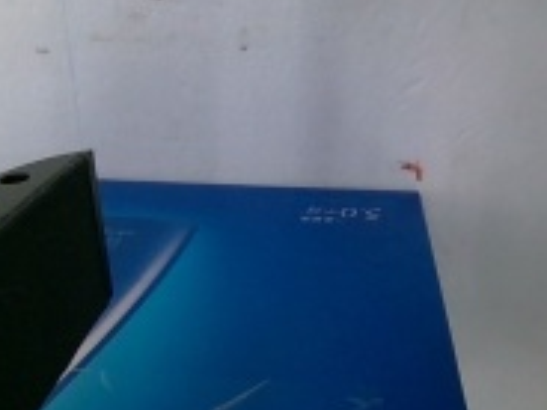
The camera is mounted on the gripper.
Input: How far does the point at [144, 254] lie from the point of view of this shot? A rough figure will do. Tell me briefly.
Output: 239 millimeters from the camera.
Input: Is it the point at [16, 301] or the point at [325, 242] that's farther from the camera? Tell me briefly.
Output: I'd go with the point at [325, 242].
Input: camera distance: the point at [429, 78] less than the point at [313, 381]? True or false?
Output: False.
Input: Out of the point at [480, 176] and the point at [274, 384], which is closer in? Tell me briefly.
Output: The point at [274, 384] is nearer the lens.
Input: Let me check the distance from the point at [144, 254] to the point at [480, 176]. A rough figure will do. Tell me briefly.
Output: Around 152 millimeters, point to point.
